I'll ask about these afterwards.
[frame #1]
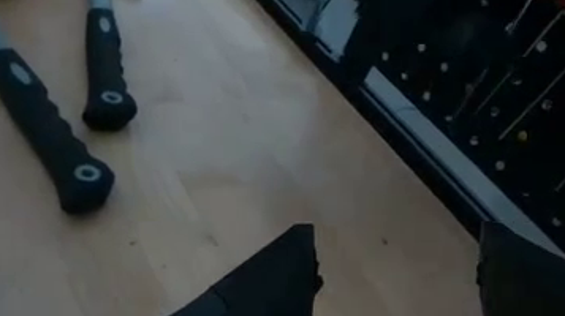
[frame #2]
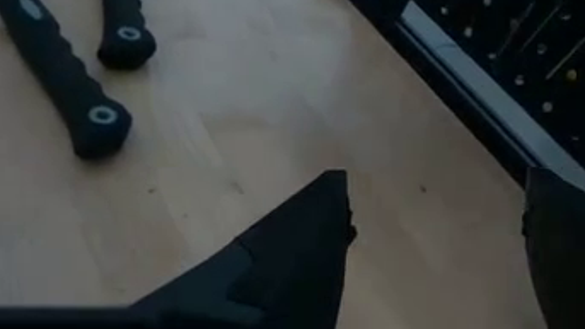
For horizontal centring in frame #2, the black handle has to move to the right.
